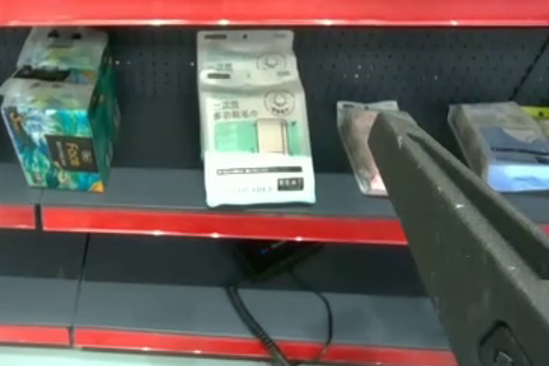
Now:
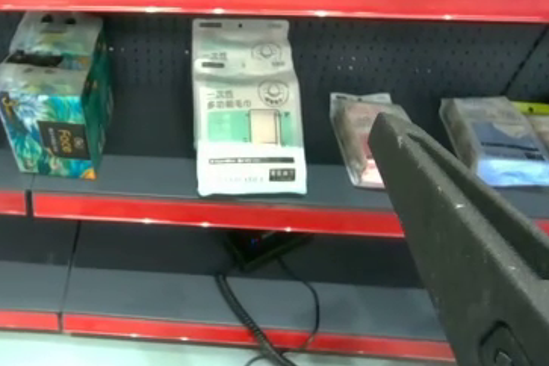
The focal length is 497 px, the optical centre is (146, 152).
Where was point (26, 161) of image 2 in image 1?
[35, 175]
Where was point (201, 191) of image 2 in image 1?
[210, 202]
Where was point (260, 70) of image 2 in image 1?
[266, 80]
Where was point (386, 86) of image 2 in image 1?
[393, 94]
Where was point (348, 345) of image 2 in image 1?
[362, 356]
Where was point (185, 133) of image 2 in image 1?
[192, 145]
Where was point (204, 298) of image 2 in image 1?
[215, 310]
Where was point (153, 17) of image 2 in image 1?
[158, 30]
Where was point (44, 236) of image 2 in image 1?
[54, 250]
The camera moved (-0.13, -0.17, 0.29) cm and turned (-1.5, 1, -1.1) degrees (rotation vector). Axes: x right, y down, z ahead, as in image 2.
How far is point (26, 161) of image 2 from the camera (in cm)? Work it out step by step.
Match in image 1: (35, 175)
Lens distortion: small
Without the rotation = (35, 175) rotated by (1.5, -1, 1.1) degrees = (26, 160)
Parallax in y = 160 - 161 = -1 px, too small to triangulate
Estimated depth ~ 79.3 cm
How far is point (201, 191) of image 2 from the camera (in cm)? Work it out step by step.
Match in image 1: (210, 202)
Lens distortion: small
Without the rotation = (210, 202) rotated by (1.5, -1, 1.1) degrees = (200, 190)
Parallax in x = 200 - 201 = -1 px, too small to triangulate
Estimated depth ~ 77.4 cm
